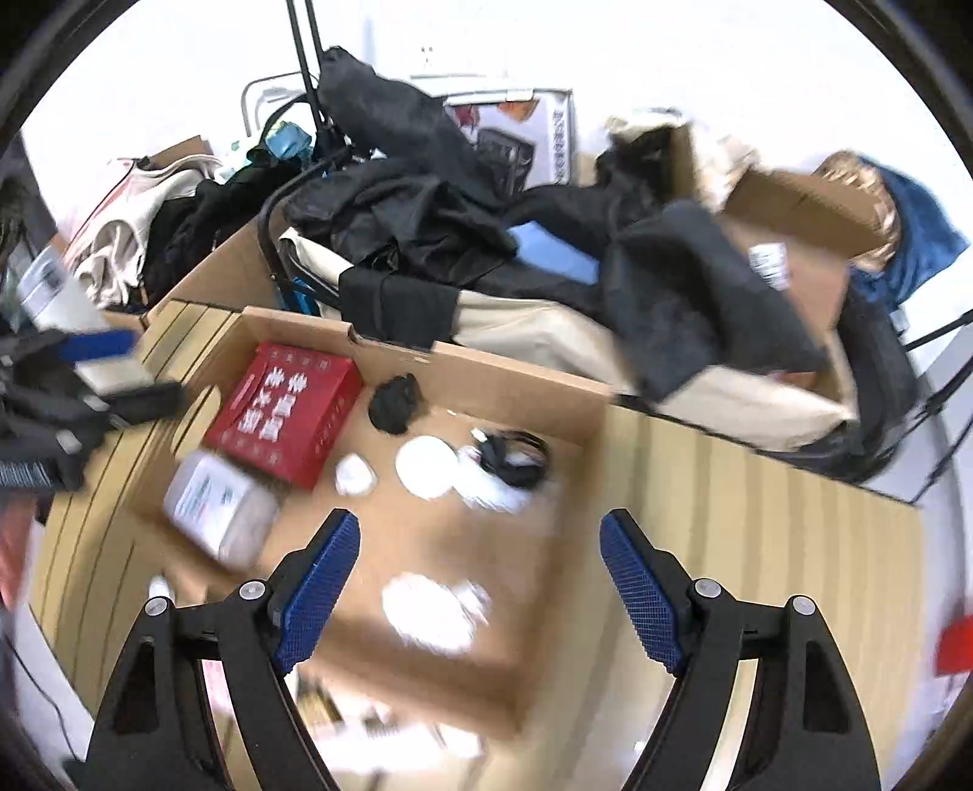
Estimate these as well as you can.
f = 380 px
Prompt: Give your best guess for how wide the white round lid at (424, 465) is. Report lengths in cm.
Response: 4.2 cm.

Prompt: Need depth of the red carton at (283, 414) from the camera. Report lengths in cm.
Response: 25.6 cm.

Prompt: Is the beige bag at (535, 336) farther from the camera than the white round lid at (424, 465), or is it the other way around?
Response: The beige bag.

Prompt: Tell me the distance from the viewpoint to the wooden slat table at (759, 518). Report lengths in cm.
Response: 24.7 cm.

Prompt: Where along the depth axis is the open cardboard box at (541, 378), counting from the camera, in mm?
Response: 232 mm.

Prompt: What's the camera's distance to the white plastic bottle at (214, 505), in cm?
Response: 20.9 cm.

